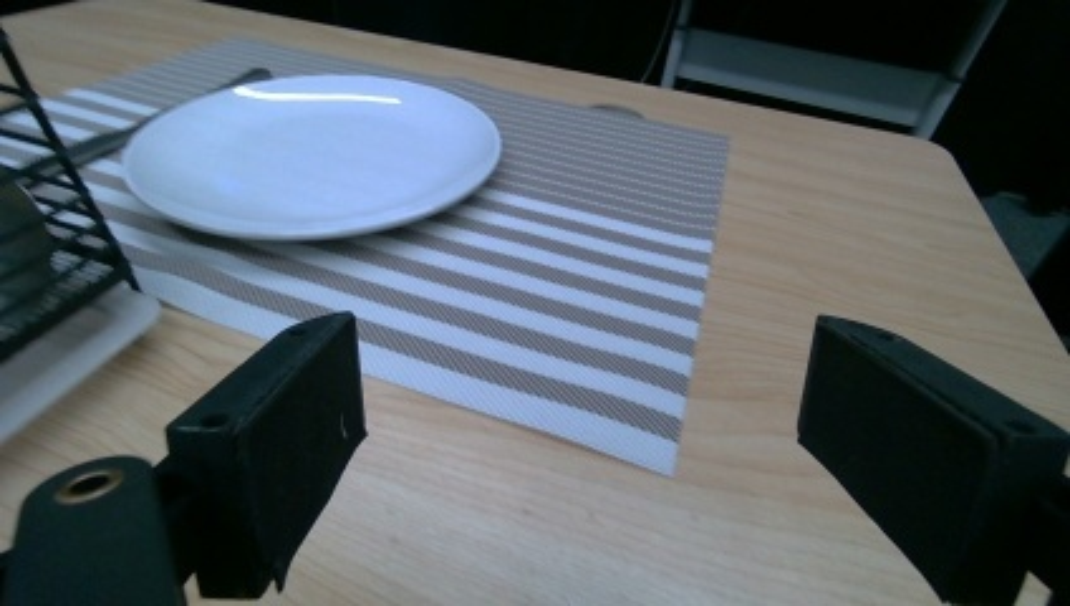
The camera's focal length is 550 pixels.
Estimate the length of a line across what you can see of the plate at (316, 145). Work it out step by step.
Actual size ~ 19.5 cm
Opposite edges: (122, 156), (498, 156)
Size in the image = 498 - 122 = 376 px
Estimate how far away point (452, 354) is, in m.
0.22
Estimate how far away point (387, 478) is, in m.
0.18
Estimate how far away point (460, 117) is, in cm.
35.9
